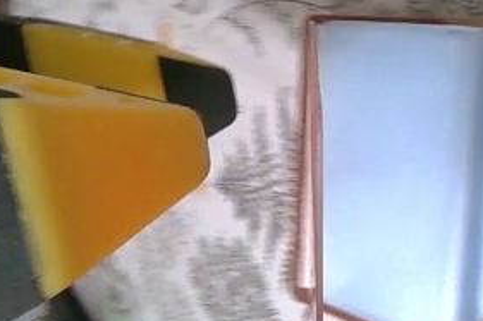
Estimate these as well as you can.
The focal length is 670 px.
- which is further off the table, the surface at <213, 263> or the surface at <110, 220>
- the surface at <110, 220>
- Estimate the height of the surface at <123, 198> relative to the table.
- 11.2 centimeters
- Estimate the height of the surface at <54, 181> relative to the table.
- 12.4 centimeters
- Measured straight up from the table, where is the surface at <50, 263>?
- 12.5 centimeters
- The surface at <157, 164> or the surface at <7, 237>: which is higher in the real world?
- the surface at <7, 237>
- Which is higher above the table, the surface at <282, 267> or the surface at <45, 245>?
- the surface at <45, 245>
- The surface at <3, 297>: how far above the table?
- 13.2 centimeters
